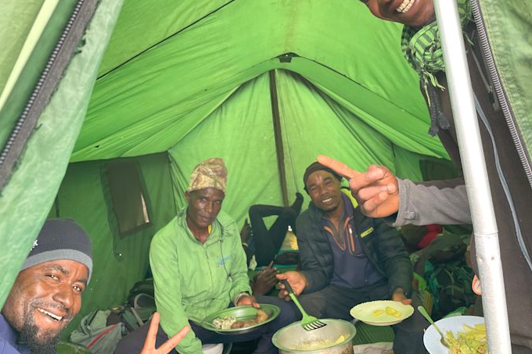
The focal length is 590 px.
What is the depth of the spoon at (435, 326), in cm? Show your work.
Edges: (419, 305), (448, 345)
Real size across the line of sight ≈ 17.1 cm
Size in pixels = √((448 - 419)² + (345 - 305)²) = 49 px
Depth = focal length · real size / size in pixels = 590 · 17.1 / 49 = 205.9 cm
